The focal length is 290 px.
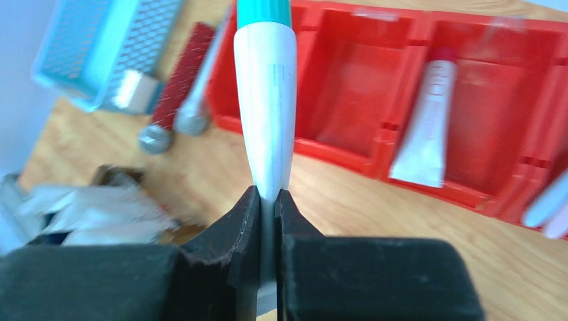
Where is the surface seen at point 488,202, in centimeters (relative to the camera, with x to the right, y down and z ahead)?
(20.3, 4.3, 27.9)

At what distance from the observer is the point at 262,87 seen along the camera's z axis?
0.128 m

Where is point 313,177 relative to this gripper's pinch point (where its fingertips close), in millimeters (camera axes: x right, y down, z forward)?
(51, 8, 247)

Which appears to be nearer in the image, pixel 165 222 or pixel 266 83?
pixel 266 83

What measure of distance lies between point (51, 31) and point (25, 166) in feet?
1.238

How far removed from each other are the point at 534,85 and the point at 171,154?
491 millimetres

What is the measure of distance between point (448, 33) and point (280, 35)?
246 mm

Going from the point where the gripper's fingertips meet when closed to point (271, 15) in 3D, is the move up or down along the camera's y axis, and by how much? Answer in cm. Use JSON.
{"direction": "up", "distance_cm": 8.4}

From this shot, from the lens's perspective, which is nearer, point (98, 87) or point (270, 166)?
point (270, 166)

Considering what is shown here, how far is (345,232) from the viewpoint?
1.223ft

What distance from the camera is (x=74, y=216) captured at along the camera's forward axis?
0.350 meters

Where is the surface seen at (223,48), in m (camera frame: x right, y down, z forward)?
(-0.077, -0.148, 0.384)

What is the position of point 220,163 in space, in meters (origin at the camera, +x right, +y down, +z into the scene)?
(-0.097, 0.007, 0.458)

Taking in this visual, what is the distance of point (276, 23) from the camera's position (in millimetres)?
131

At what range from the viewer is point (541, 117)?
9.54 inches

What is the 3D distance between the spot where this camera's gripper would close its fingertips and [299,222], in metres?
0.055

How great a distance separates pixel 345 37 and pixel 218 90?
7.23 inches

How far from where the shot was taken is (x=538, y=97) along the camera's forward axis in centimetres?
25.0

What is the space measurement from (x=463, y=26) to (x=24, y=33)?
777 mm

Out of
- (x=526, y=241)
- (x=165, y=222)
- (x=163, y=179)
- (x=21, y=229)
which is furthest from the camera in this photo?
(x=21, y=229)

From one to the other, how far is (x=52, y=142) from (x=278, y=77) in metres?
0.721

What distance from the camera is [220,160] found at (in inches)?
18.05

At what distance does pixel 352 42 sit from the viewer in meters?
0.384

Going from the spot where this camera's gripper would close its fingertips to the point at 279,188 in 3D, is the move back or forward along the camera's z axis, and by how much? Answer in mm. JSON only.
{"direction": "back", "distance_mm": 22}

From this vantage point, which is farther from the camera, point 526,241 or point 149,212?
point 149,212

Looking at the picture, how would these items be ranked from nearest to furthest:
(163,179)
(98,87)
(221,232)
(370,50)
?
1. (221,232)
2. (370,50)
3. (163,179)
4. (98,87)

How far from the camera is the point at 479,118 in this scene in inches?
12.80
